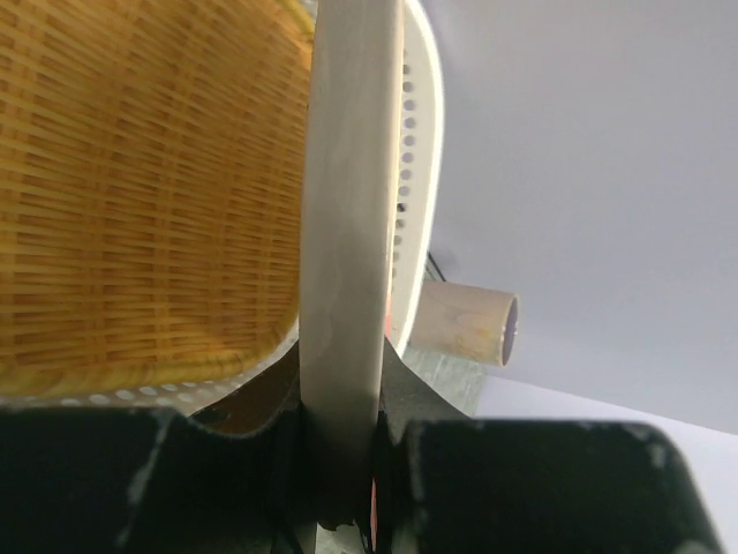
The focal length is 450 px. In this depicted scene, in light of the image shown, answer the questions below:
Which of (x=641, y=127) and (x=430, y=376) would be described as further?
(x=430, y=376)

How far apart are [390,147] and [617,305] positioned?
52.7 centimetres

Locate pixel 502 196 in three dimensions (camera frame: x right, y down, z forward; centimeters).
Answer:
(12.2, -7.5, 40.9)

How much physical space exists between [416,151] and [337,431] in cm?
25.3

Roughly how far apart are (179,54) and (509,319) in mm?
429

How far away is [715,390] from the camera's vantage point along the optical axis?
2.115ft

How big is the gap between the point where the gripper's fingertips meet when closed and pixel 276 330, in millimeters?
124

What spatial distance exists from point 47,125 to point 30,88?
12mm

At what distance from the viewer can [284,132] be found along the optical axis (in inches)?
9.69

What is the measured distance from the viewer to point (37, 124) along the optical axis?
0.473 feet

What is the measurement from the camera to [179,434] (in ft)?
0.124

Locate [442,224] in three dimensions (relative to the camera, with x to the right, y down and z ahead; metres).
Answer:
(0.083, -0.061, 0.501)

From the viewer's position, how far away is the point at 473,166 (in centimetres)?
38.4

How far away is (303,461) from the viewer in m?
0.086

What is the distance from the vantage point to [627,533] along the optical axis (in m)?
0.029

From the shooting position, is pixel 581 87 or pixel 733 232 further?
pixel 733 232

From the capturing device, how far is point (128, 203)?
18.0cm

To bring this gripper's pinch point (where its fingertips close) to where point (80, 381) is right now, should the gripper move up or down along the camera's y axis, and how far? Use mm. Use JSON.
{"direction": "down", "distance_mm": 20}

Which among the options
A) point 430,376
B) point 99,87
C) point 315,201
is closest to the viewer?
point 315,201

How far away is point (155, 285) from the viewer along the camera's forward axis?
0.195 m

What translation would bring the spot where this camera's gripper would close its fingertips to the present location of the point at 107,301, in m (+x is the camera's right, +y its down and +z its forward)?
(-0.095, -0.009, 0.026)

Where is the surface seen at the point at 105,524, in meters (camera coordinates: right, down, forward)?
(-0.017, 0.016, 0.029)

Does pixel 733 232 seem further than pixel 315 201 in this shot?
Yes

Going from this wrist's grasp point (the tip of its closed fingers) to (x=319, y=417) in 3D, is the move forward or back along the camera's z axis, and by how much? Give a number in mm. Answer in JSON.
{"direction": "back", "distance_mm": 63}

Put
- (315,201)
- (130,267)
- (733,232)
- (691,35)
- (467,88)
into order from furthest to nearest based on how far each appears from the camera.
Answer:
(733,232), (467,88), (691,35), (130,267), (315,201)

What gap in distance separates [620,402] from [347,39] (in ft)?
3.257
